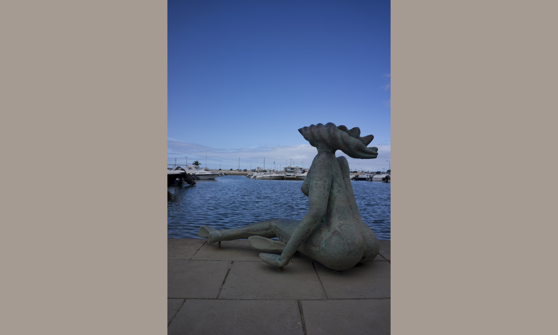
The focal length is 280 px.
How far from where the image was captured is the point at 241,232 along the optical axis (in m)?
4.26

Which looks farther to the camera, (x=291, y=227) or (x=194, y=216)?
(x=194, y=216)

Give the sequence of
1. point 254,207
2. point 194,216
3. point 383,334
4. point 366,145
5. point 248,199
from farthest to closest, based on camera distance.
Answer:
point 248,199, point 254,207, point 194,216, point 366,145, point 383,334

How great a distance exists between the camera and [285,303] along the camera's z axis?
2.57 metres

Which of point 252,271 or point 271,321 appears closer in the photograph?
point 271,321

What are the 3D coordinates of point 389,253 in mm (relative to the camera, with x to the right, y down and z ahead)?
(1672, 1298, 4238)

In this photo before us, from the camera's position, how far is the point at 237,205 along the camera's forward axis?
14500 millimetres

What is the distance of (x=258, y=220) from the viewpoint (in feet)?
31.6

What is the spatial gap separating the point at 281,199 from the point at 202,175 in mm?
32250

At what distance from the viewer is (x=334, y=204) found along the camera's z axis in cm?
336

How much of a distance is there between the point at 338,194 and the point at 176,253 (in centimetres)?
250

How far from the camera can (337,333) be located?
2.11 metres

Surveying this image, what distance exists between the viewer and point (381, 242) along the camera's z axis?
5.10 metres

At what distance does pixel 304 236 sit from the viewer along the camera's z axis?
330cm

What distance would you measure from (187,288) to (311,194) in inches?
65.3

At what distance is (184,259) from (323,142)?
2423 mm

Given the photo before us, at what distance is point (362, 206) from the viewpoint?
15086 mm

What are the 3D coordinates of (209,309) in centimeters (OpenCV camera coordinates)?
(-61, 124, 245)

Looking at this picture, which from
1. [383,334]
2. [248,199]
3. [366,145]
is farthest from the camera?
[248,199]

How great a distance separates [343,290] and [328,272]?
21.4 inches

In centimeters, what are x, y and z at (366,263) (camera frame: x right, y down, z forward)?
(118, 130, 378)

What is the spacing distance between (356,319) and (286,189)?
1115 inches

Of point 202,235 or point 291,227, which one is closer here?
point 291,227
